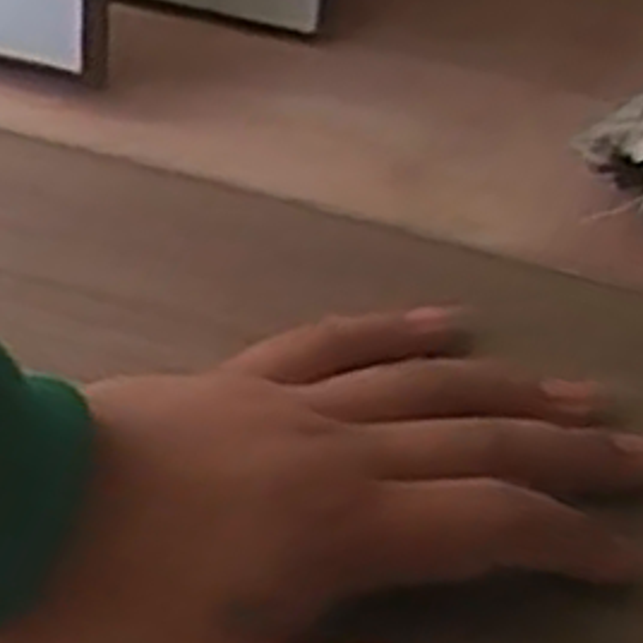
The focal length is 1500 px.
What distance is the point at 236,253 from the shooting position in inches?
17.87

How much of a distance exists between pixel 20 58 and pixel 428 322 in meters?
0.207

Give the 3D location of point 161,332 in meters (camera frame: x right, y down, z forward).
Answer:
(-0.046, 0.003, 0.437)

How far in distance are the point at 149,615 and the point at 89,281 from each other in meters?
0.150

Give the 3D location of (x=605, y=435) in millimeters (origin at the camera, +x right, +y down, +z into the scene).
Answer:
(75, 30, 392)

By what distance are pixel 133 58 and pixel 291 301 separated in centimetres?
16.5

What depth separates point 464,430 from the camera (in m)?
0.375

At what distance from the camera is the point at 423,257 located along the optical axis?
447mm

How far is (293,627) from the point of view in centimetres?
33.8

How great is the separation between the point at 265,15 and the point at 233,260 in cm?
15.0

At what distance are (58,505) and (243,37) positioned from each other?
28.7cm

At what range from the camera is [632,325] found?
0.423 metres

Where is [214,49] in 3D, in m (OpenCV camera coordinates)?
(-0.040, -0.103, 0.574)

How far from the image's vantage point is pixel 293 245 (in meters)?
0.453

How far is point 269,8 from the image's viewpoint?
22.15 inches

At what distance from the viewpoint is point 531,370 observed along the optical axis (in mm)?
405

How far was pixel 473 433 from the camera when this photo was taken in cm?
37.5

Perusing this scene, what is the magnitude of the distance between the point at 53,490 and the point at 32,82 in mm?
250
